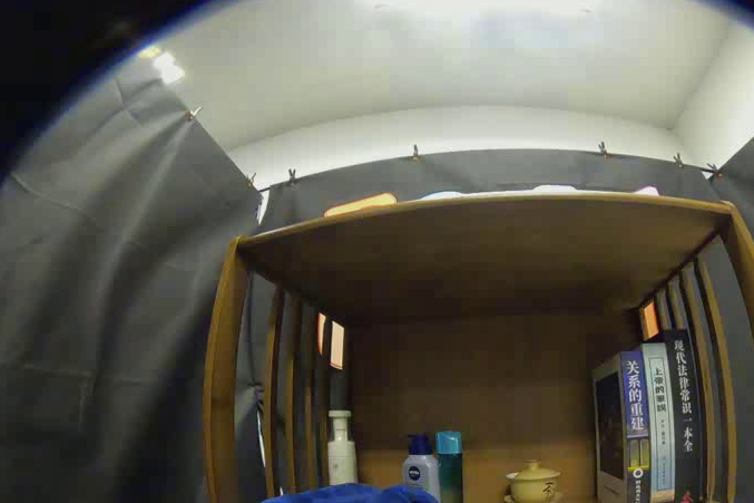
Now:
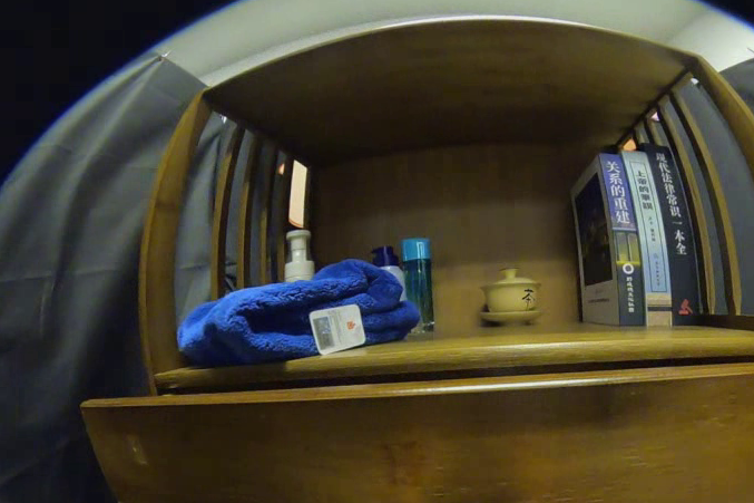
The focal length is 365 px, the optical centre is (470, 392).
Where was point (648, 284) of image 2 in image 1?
[655, 484]
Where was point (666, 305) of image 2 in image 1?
[669, 499]
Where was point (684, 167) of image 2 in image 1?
[698, 348]
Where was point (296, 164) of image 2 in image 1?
[334, 325]
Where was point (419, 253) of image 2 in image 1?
[452, 448]
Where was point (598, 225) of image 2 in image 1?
[615, 425]
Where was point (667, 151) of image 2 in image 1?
[685, 335]
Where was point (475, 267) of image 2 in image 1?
[501, 449]
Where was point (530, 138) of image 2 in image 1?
[556, 311]
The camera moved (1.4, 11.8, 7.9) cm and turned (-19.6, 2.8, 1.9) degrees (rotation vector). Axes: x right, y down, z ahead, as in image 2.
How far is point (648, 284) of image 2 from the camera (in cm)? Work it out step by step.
In image 1: (655, 484)
Lens distortion: too large to triangulate
Depth ≈ 36.0 cm
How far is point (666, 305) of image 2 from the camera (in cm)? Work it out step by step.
In image 1: (669, 499)
Lens distortion: too large to triangulate
Depth ≈ 36.4 cm
